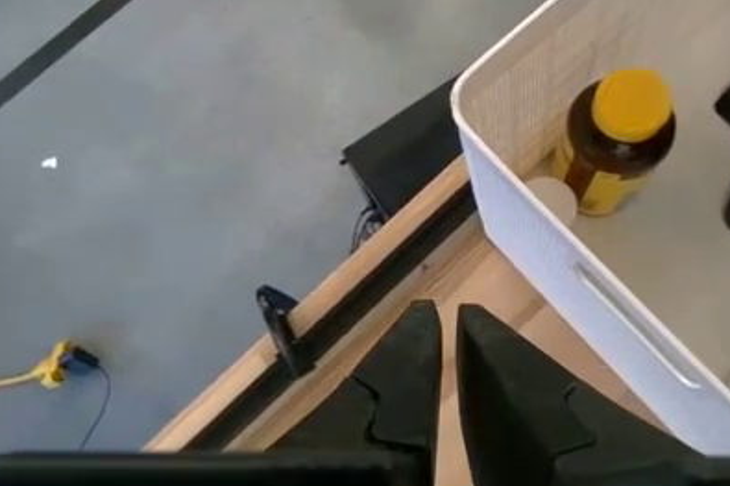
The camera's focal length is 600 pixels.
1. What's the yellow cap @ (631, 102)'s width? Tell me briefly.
I'd put it at 4.9cm.
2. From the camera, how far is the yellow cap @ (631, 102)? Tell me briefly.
38.0cm.
